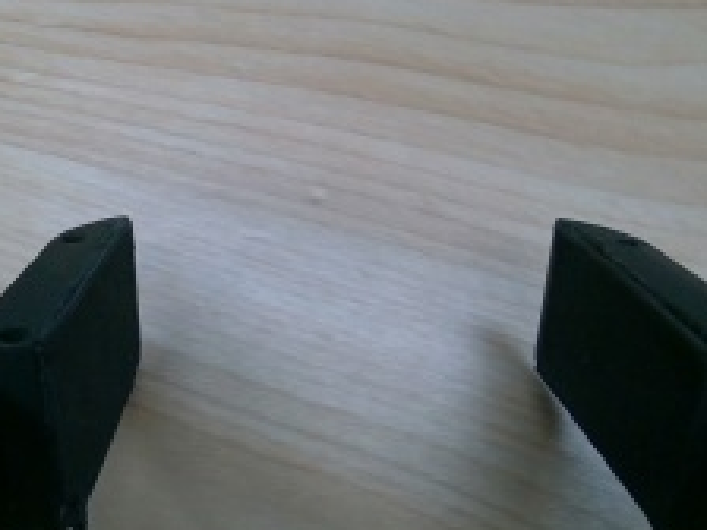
The spot at column 572, row 74 has a depth from the camera of 14.2 cm.
From the camera, the spot at column 339, row 149 is more distant than the spot at column 285, row 525 by 3.0 cm.
The camera depth at the spot at column 216, row 443 is 10.2 cm.
From the lens, the spot at column 45, row 93 is about 12.9 cm away.
